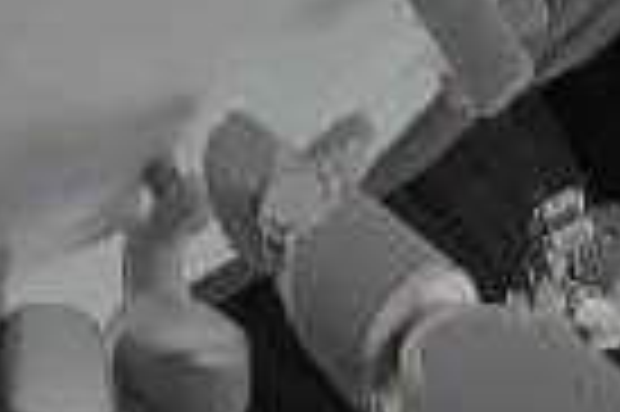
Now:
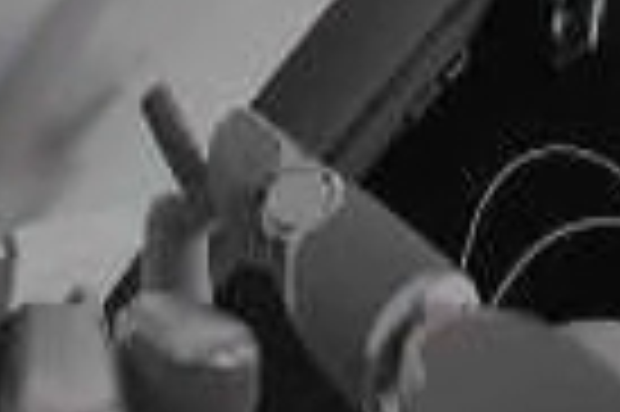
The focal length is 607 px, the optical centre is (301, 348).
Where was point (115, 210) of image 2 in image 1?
out of view
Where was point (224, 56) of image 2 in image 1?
out of view
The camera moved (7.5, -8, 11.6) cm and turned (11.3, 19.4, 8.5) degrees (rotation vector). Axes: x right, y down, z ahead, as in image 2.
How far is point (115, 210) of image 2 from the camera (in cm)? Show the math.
In image 1: out of view, so can't triangulate
Depth by eye ≈ 19.4 cm
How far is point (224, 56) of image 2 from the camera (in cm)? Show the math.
In image 1: out of view, so can't triangulate
Depth by eye ≈ 17.6 cm
